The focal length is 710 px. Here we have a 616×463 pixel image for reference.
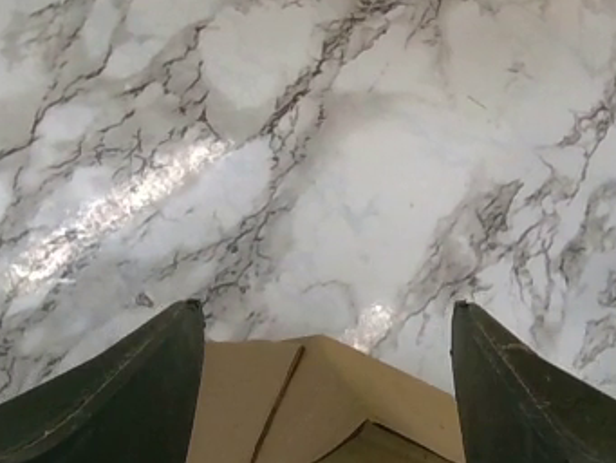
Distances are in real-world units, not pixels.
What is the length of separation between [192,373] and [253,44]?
204mm

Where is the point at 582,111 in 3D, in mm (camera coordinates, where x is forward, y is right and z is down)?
(406, 162, -71)

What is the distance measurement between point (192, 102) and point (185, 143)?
0.02 metres

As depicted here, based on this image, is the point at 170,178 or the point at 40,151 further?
the point at 170,178

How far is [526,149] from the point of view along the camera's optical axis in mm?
378

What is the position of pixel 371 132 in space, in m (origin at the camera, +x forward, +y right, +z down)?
(0.332, 0.030, -0.046)

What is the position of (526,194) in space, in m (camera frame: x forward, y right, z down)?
(0.371, 0.117, -0.020)

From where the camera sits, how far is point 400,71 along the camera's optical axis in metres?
0.35

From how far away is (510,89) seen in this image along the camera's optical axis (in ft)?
1.25

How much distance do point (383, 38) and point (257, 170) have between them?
0.10m

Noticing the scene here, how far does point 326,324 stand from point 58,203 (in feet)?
0.38

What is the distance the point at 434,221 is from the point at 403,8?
0.367 ft

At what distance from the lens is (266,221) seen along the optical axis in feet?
0.98

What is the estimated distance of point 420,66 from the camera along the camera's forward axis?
35.5 centimetres

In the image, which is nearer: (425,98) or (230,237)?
(230,237)

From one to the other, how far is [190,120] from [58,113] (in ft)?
0.17

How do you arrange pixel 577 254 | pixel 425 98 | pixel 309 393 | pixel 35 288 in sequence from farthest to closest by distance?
pixel 577 254, pixel 425 98, pixel 35 288, pixel 309 393

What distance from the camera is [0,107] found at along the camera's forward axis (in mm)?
260

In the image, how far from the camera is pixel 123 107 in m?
0.28

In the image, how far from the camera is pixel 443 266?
33.5cm

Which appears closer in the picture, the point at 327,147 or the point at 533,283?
the point at 327,147

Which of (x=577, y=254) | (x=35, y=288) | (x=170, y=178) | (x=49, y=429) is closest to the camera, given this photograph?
(x=49, y=429)

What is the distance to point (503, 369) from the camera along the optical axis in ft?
0.34
